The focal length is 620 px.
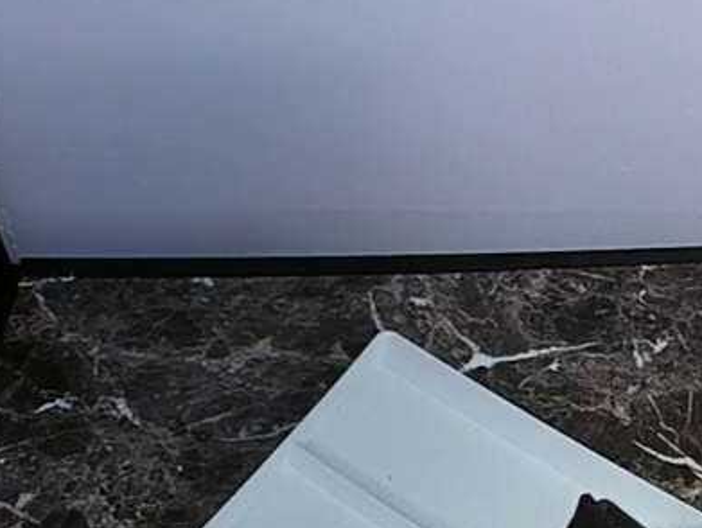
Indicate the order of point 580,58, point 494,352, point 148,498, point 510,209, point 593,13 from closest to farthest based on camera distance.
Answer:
point 148,498
point 593,13
point 580,58
point 494,352
point 510,209

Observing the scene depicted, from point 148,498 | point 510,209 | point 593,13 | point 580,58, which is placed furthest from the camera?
point 510,209

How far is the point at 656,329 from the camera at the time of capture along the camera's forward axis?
0.478 metres

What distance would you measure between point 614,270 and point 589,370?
0.118m

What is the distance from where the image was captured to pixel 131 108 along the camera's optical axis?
1.274 feet

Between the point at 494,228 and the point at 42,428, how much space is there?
0.385m

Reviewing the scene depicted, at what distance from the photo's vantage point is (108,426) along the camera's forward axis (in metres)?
0.378

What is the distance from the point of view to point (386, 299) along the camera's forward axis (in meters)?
0.476

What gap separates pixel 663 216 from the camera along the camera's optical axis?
532 millimetres

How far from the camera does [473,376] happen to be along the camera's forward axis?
1.427ft

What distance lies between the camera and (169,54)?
1.188 feet

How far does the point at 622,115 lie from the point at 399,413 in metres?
0.280

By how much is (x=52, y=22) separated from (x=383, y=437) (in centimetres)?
34.0

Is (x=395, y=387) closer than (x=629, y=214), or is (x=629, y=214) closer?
(x=395, y=387)

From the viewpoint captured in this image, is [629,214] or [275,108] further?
[629,214]

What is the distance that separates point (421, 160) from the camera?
17.77 inches

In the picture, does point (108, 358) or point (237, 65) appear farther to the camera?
point (108, 358)

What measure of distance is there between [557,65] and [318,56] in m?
0.168

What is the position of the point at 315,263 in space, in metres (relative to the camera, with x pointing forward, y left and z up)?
(0.504, 0.029, 0.001)

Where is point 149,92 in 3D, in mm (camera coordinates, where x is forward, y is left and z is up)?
(380, 132, 112)

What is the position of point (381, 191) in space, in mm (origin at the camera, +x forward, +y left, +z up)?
(469, -23, 55)

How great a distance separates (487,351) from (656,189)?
222 mm

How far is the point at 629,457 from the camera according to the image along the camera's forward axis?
399 millimetres
